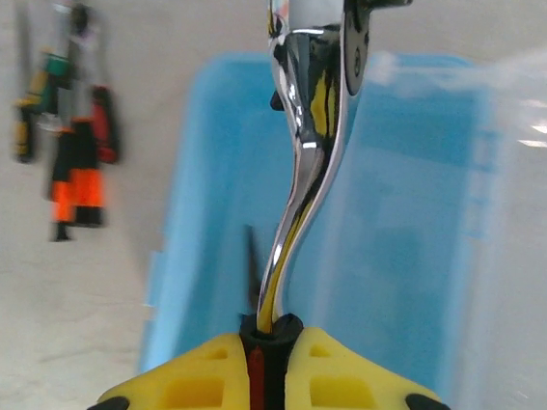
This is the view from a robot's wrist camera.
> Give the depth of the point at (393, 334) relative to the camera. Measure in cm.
23.8
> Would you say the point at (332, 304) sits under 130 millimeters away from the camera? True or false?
False.
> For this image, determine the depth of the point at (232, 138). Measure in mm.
270
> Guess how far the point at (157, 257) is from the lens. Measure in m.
0.214
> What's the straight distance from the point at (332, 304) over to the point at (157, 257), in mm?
116
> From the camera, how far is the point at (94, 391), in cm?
29.7
